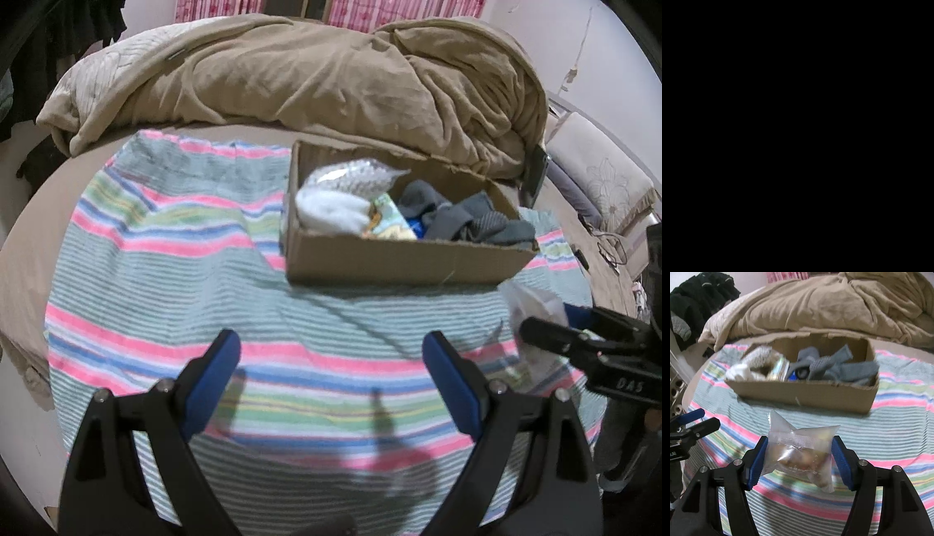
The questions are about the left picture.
depth of the rumpled tan blanket at pixel [310, 70]: 35.5cm
nearest to cam (the striped cloth at pixel [165, 268]|the bag at pixel [534, 305]): the bag
closer: the spot at [536, 318] or the spot at [393, 221]: the spot at [536, 318]
depth to the box at pixel [397, 264]: 18.6cm
the spot at [232, 217] depth estimate: 22.6cm
the spot at [538, 351] camera range: 12.4cm
